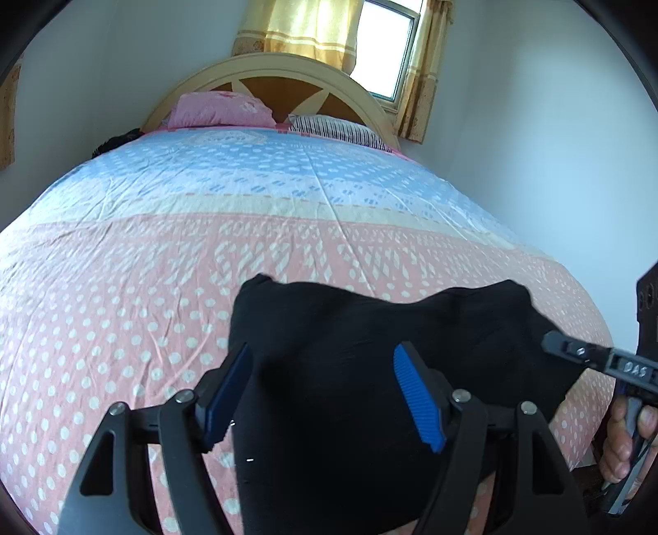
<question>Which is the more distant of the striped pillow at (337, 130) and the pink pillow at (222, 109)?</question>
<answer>the striped pillow</answer>
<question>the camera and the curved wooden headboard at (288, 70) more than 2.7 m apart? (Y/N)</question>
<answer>N</answer>
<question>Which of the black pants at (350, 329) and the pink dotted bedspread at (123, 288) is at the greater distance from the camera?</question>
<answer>the pink dotted bedspread</answer>
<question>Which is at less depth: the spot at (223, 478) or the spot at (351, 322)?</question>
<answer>the spot at (223, 478)</answer>
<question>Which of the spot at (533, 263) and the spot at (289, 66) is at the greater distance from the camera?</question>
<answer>the spot at (289, 66)</answer>
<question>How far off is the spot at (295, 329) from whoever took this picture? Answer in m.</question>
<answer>0.15 m</answer>
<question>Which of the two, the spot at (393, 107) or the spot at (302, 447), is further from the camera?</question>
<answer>the spot at (393, 107)</answer>
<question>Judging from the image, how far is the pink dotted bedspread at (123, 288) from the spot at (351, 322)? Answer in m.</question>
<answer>0.22 m</answer>
